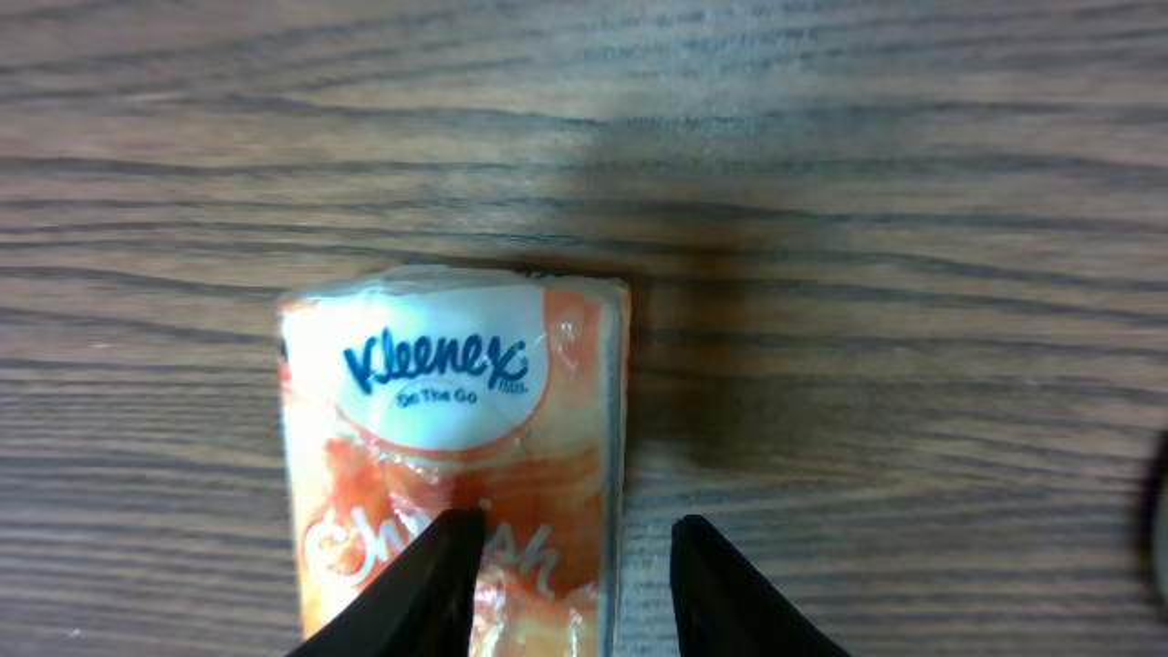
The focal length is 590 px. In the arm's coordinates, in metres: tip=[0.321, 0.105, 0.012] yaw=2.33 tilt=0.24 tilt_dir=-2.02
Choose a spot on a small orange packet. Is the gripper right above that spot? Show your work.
Small orange packet: pixel (457, 365)
Spot straight below the gripper: (577, 543)
Gap right in the picture ≈ -0.017 m
Gap up in the picture ≈ 0.030 m
Picture right, in the arm's axes = (cos(yaw), sin(yaw)) = (cos(2.33), sin(2.33)) = (-0.688, 0.725)
Picture up, in the arm's axes = (-sin(yaw), cos(yaw)) = (-0.725, -0.688)
Move = gap right × picture right + gap up × picture up = -0.017 × (-0.688, 0.725) + 0.030 × (-0.725, -0.688) = (-0.010, -0.033) m
New position = tip + move = (0.321, 0.105) + (-0.010, -0.033) = (0.311, 0.072) m
Length of the move = √((-0.010)² + (-0.033)²) = 0.034 m
Lined up (within 0.02 m)? 0.034 ≥ 0.02, so no
